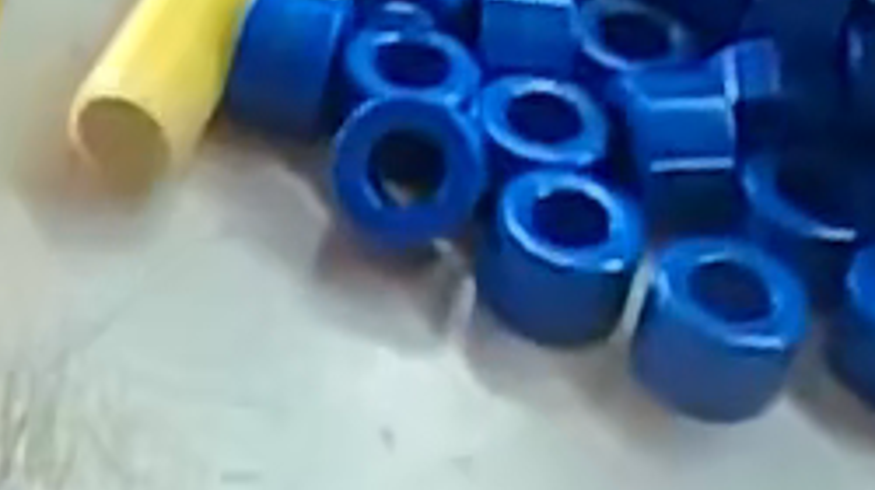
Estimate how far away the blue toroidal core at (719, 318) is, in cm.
36.0
